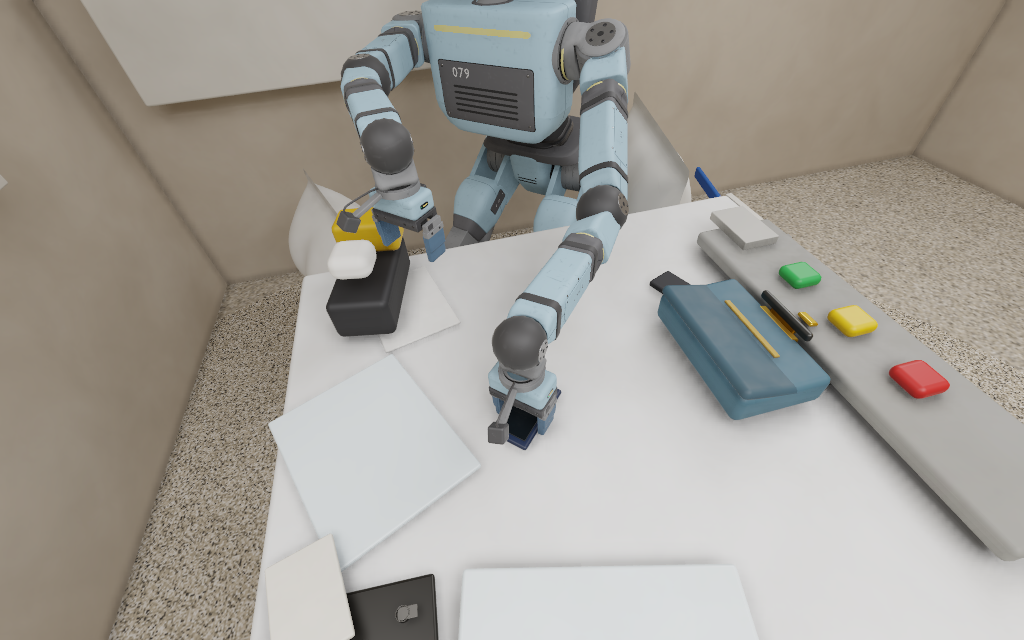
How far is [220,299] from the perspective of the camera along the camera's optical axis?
2164mm

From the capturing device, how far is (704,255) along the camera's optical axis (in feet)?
3.313

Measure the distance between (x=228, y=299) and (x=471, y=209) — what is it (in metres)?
1.480

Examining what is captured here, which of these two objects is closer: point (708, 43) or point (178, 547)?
point (178, 547)

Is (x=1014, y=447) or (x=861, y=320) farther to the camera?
(x=861, y=320)

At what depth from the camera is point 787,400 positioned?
0.675 metres

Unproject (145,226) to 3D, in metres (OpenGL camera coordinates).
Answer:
(-1.448, 0.369, -1.719)

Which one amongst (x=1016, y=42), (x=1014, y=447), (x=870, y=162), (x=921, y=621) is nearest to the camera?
(x=921, y=621)

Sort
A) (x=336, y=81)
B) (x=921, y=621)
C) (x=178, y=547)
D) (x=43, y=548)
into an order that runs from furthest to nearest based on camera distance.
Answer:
(x=336, y=81)
(x=178, y=547)
(x=43, y=548)
(x=921, y=621)

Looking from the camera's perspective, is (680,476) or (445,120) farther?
(445,120)

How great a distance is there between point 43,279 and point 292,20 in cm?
110.3

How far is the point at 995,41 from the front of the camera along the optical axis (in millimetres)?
2309

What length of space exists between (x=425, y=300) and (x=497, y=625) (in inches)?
24.31

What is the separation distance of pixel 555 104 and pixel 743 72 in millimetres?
1644

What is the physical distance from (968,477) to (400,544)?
761 mm

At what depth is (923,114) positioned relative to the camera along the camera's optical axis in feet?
8.568

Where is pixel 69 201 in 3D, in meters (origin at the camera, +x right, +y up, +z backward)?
(-1.404, 0.376, -1.380)

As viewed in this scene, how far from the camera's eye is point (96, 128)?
1568 mm

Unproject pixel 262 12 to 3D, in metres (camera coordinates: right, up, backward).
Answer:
(-0.830, 1.023, -1.448)

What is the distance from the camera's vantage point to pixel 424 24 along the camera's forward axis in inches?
43.82

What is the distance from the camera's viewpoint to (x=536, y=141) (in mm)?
1176

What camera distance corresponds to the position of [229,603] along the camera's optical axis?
123.6cm

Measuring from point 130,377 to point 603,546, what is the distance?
1.674 m
